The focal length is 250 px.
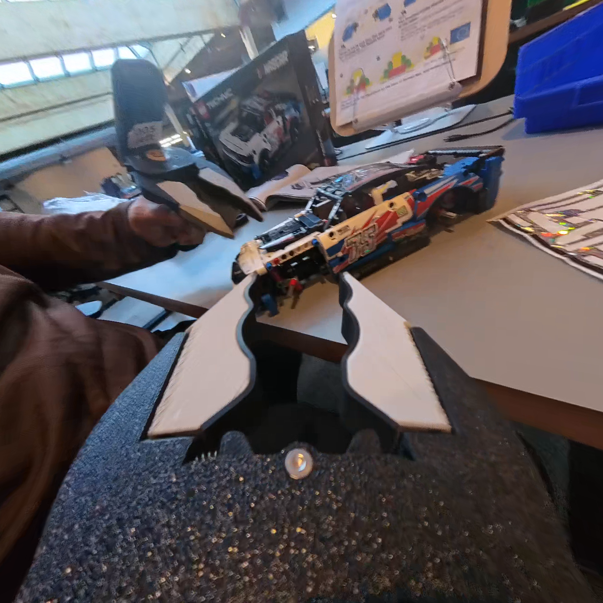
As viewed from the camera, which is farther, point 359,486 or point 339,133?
point 339,133

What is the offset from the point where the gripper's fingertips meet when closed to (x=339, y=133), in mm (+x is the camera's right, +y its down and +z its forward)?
(96, -402, 473)

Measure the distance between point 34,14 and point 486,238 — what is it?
6.637 m

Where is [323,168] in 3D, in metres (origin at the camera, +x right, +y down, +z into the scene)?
(0.054, -0.322, 0.614)

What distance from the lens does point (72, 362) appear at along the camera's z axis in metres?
0.204

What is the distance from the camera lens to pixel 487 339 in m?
0.151

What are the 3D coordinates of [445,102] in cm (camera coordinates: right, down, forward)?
(28.2, -38.9, 49.5)

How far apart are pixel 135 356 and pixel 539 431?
1.005 feet

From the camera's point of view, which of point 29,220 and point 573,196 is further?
point 29,220

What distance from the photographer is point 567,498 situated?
0.437 m

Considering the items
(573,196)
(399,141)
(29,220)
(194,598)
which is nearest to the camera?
(194,598)

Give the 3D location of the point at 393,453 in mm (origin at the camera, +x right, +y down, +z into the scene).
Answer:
(24, 39, 66)

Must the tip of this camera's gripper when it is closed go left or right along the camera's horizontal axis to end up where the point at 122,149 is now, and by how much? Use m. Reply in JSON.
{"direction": "left", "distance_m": 0.201}

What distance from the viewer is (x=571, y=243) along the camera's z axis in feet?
0.596

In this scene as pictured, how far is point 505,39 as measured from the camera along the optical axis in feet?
1.405

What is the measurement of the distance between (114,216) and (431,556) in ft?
1.439

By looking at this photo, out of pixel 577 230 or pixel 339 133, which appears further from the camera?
pixel 339 133

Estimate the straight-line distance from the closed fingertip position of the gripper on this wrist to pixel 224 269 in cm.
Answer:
27.0

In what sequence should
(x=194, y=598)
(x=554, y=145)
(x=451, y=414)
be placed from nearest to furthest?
(x=194, y=598)
(x=451, y=414)
(x=554, y=145)

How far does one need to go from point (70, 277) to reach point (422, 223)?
48.5cm

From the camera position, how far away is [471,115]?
0.550m

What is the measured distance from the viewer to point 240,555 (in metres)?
0.040

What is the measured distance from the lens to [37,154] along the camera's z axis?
4.546 metres

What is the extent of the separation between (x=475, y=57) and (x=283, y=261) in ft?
1.827

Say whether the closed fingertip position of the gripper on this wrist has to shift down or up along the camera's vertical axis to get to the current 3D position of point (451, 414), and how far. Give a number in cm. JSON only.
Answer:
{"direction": "down", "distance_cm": 4.3}

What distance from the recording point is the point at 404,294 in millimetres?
206

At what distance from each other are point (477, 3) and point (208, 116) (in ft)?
2.131
